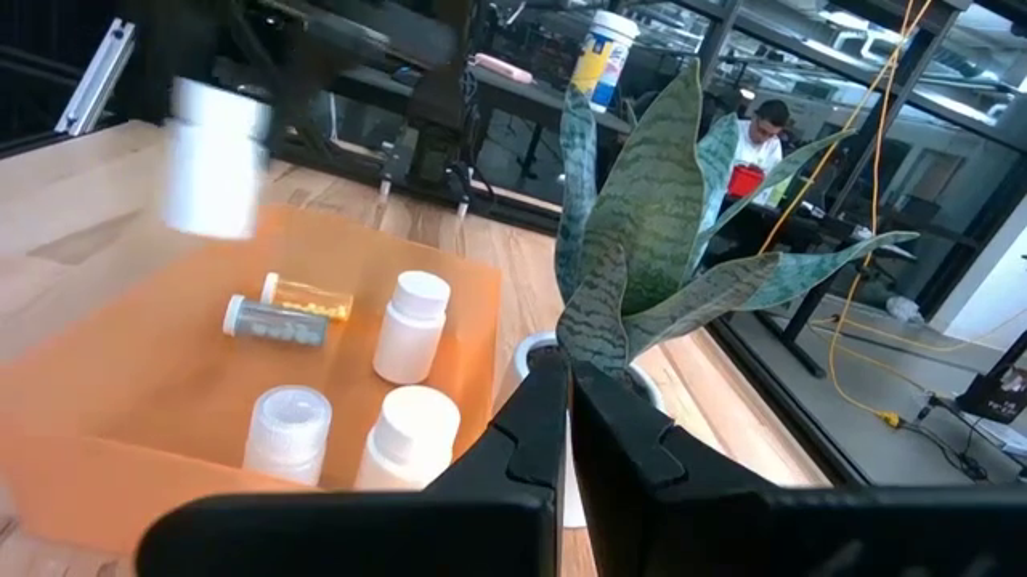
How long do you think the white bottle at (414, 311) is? 78mm
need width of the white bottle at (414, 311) 39mm
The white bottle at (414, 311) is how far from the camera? 339mm
